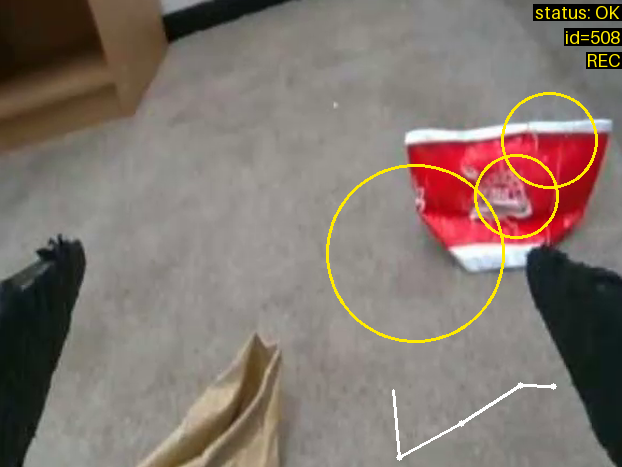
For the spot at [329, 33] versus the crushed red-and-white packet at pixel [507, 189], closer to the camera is the crushed red-and-white packet at pixel [507, 189].
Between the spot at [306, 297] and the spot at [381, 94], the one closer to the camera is the spot at [306, 297].
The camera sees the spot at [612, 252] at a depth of 47.6 centimeters.
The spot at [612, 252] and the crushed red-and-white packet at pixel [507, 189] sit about 9.5 centimeters from each other.
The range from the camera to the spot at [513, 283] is 47.5 centimeters.
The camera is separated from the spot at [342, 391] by 43.4 centimeters.
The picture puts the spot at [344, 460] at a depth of 39.0 centimeters.
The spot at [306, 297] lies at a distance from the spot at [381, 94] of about 34.8 centimeters.
